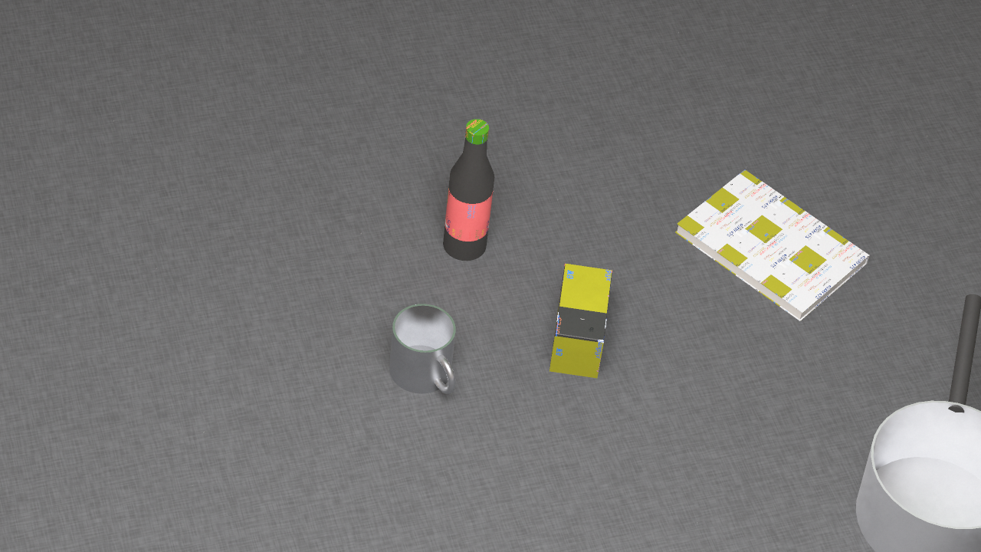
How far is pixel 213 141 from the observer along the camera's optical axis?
3563 mm

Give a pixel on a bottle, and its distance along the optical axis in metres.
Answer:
(470, 197), 3.357 metres

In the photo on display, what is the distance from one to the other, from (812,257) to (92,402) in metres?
1.01

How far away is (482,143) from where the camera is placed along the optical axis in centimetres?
330.6

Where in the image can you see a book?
(772, 244)

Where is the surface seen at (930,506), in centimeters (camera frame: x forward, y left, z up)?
(323.5, -56.5, -29.6)

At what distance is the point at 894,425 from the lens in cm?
321.1

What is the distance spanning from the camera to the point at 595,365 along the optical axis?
10.874ft

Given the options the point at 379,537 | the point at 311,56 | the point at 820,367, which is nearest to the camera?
the point at 379,537

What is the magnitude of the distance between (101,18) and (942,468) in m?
1.39

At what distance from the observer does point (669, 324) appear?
3.41 m

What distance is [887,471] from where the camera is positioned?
3266 millimetres

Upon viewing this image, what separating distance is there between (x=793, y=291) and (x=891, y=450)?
29.5 cm

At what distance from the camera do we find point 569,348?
329.5cm

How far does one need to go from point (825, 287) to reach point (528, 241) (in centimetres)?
41.3

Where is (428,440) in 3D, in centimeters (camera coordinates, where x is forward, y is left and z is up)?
(324.4, 8.0, -21.2)

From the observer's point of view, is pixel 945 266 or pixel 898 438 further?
pixel 945 266

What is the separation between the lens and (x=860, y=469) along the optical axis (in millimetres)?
3270

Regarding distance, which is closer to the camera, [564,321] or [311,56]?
[564,321]
